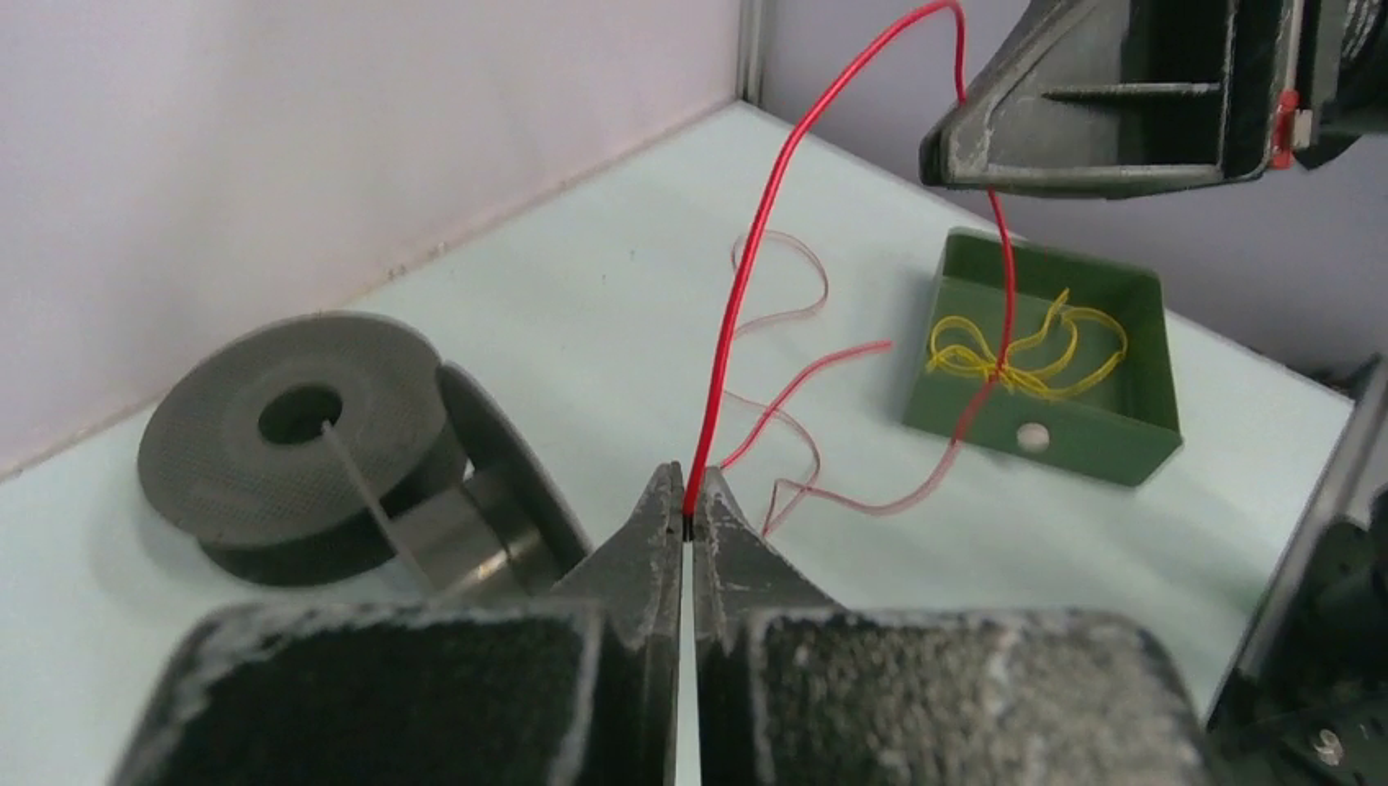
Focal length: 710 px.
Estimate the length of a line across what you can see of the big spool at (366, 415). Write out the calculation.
Actual size ≈ 19.0 cm
Endpoints: (359, 572), (372, 316)
Size in the image = √((372 − 359)² + (572 − 316)²) = 256 px
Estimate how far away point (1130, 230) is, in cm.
70.5
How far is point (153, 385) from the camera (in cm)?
57.6
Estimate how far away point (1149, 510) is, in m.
0.519
